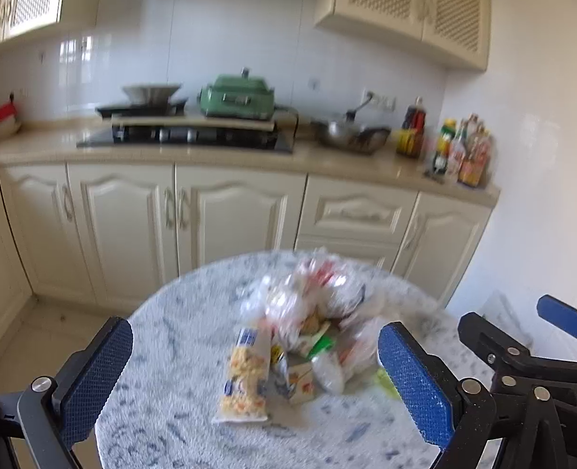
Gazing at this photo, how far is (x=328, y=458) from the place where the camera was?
0.852ft

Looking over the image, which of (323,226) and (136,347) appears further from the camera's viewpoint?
(323,226)

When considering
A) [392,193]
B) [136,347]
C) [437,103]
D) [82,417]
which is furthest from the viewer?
[437,103]

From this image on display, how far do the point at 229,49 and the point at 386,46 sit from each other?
2.405 feet

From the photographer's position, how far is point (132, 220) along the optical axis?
2.915 feet

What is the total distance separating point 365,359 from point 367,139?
75.7cm

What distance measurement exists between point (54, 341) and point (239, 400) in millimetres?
1204

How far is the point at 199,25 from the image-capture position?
1.030 meters

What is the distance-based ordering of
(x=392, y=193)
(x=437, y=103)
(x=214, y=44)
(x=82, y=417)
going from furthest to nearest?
(x=437, y=103) > (x=214, y=44) > (x=392, y=193) > (x=82, y=417)

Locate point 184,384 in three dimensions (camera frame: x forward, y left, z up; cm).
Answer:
(31.5, 12.4, -18.5)

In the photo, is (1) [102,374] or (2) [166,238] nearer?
(1) [102,374]

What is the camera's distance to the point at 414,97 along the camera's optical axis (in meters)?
1.276

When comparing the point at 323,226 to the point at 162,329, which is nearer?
the point at 162,329

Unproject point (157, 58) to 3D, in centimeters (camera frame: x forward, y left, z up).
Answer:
(108.0, 57.5, 80.8)

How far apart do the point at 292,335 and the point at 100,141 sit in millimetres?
968

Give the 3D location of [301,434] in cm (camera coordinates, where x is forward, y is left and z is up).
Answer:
(28.4, -2.1, -22.8)

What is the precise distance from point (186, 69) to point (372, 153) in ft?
2.893

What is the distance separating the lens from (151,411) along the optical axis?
0.269 metres

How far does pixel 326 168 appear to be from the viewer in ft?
2.830

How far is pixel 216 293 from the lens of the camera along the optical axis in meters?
0.469

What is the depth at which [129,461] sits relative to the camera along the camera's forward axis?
0.678 ft

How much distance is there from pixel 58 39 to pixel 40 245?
1.069 meters

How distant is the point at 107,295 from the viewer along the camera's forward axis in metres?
1.060
